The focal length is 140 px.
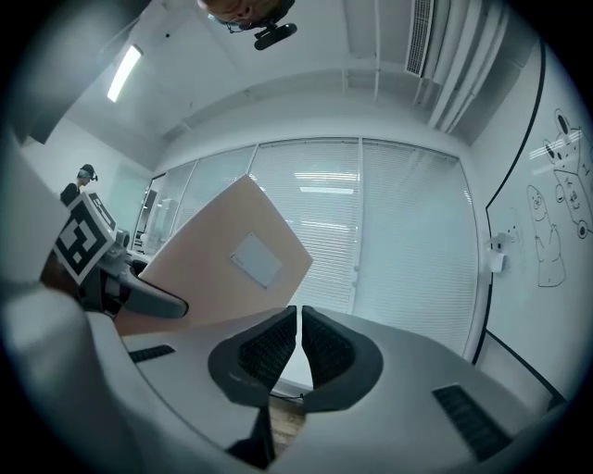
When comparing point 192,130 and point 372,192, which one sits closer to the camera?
point 372,192

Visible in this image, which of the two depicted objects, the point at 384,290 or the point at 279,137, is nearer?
the point at 384,290

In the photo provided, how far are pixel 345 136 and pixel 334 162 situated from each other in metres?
0.319

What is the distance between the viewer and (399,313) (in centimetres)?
74.5

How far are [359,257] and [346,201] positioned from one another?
429mm

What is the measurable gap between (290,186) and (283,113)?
1134 mm

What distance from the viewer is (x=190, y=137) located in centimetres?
195.9

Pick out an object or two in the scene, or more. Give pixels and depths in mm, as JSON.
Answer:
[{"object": "pale square label", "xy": [257, 260], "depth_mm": 222}]

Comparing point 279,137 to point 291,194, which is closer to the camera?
point 291,194

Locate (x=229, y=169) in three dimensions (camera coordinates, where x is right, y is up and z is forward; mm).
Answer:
(-774, 768, 1382)

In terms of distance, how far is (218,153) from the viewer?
4.996 feet

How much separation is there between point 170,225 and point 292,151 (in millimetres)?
1864

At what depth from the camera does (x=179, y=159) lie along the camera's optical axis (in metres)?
1.863

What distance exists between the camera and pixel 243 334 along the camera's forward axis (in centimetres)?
6.3

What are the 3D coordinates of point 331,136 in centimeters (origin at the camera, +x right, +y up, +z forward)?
(31.1, 96.5, 113.4)

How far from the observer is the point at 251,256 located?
0.705ft

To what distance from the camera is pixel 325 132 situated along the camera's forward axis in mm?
1162

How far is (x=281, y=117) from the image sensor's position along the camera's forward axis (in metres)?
1.370
